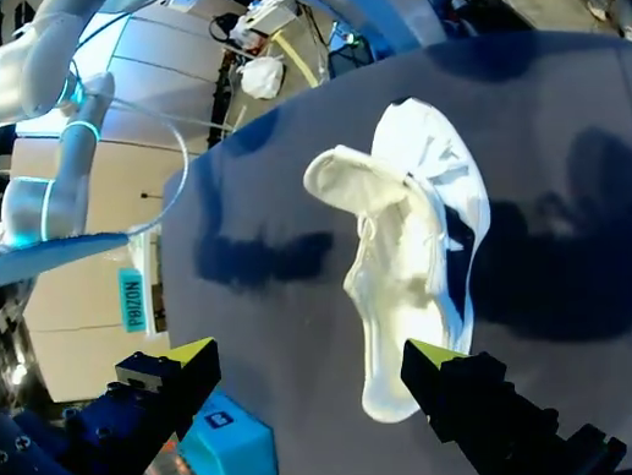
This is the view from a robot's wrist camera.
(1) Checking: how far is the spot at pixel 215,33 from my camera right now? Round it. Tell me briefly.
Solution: The spot at pixel 215,33 is at a depth of 180 centimetres.
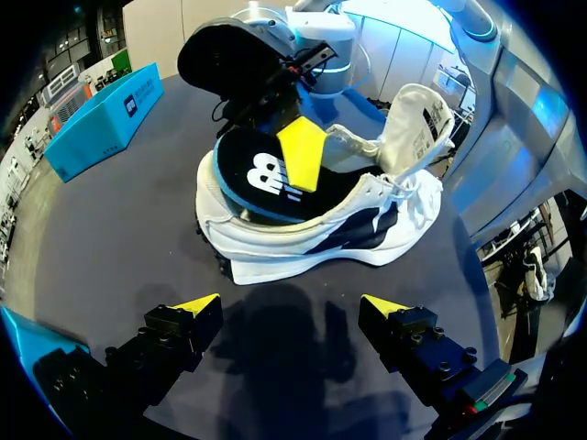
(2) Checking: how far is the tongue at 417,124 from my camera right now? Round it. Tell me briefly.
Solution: The tongue at 417,124 is at a depth of 11 centimetres.
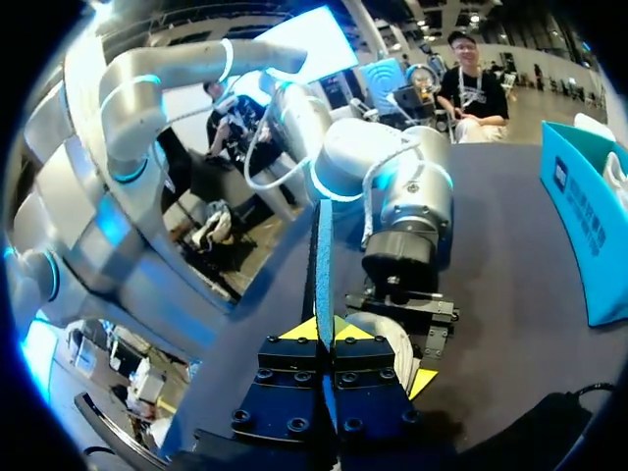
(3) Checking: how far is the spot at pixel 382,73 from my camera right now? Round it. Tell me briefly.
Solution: The spot at pixel 382,73 is at a depth of 204 centimetres.
